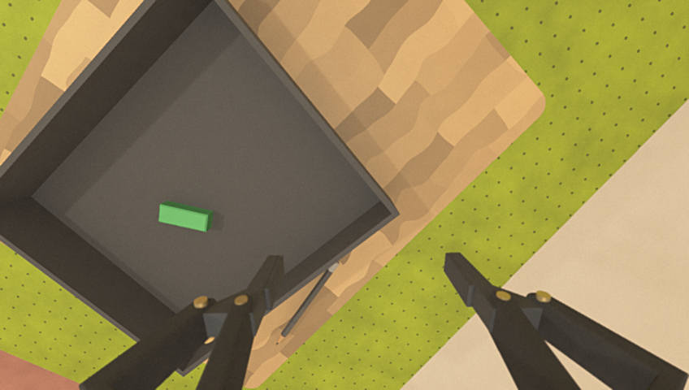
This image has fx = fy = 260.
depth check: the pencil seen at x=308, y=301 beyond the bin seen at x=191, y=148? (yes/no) Yes.
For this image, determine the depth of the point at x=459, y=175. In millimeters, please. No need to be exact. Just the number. 293
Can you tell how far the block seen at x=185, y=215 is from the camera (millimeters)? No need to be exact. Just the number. 282
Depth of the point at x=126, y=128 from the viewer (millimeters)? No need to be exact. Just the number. 271
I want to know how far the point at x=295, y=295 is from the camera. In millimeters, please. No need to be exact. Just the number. 334
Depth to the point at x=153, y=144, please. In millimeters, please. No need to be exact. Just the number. 276
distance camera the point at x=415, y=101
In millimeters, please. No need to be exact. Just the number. 271
